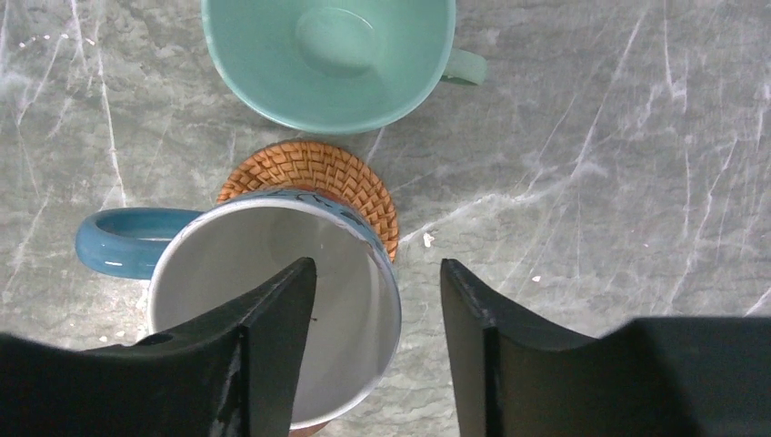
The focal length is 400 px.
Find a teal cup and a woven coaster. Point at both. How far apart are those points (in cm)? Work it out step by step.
Teal cup: at (333, 64), depth: about 21.0 cm
Woven coaster: at (312, 166), depth: about 22.3 cm
Gap in the image plane: about 5.4 cm
Depth gap = 22.3 - 21.0 = 1.3 cm
Straight-line distance = sqrt(gap in the image plane^2 + depth gap^2) = sqrt(5.4^2 + 1.3^2) = 5.6 cm
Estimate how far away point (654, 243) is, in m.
0.26
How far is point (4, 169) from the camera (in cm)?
21.4
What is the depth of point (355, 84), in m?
0.20
